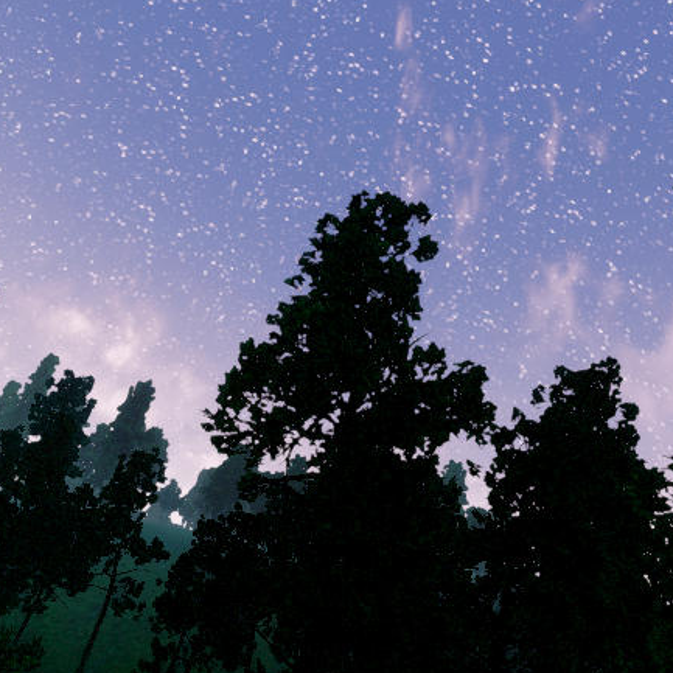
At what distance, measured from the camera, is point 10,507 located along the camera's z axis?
56203 mm

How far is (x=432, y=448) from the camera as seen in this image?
90.8 feet

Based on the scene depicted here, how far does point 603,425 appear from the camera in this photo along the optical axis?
43.0 m

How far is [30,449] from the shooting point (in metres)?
59.9

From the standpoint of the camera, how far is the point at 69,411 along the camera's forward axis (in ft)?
245

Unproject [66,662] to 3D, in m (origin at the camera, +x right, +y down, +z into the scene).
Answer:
(-37.43, 45.44, 60.73)

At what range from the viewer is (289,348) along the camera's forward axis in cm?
3034

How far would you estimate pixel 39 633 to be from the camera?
66.2 m

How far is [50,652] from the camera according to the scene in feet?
204

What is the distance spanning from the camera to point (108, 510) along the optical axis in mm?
55829

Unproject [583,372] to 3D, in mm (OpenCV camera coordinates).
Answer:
(21696, 3694, 46247)

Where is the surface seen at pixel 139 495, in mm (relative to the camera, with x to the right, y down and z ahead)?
(-24960, 20325, 58719)
